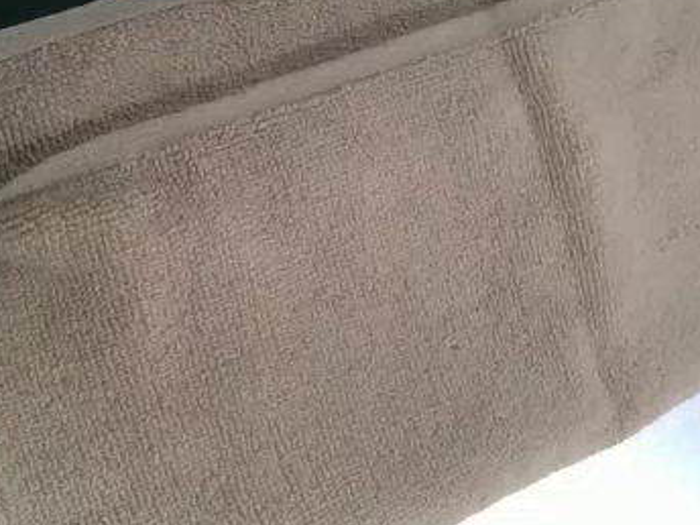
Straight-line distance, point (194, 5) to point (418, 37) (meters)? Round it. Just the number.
0.07
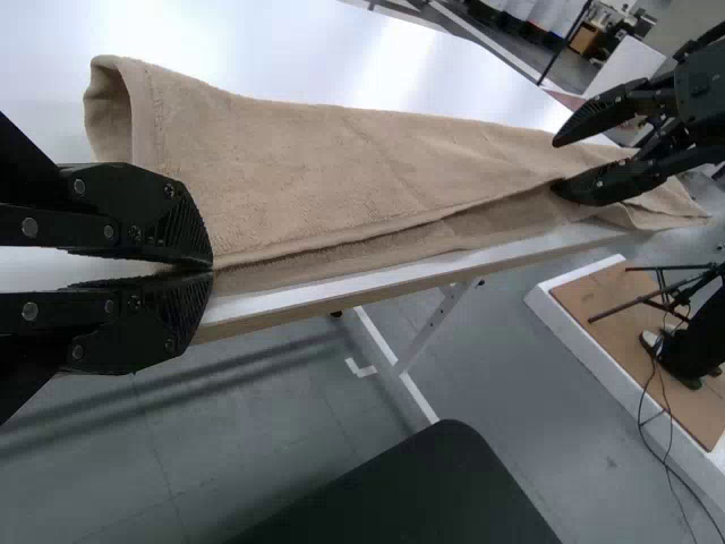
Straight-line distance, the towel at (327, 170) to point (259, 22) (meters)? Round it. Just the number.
0.32
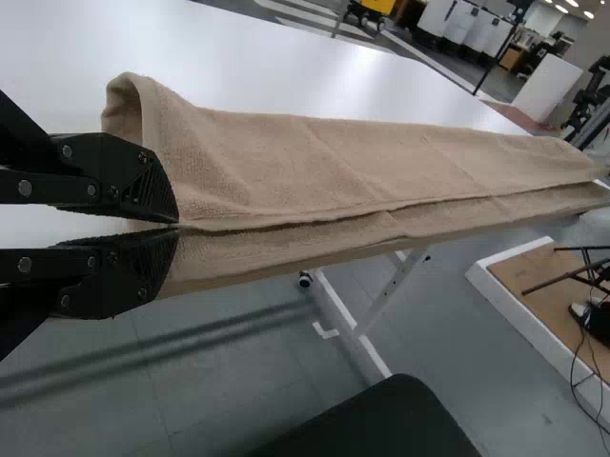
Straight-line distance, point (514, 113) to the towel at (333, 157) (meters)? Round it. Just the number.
6.44
